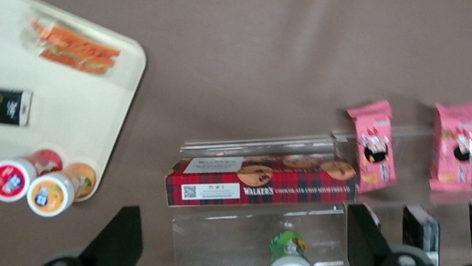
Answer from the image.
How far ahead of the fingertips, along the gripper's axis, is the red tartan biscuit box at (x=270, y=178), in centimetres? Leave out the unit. 27.4
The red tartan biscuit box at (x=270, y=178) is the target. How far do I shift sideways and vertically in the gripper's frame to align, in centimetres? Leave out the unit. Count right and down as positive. (0.9, 9.7)
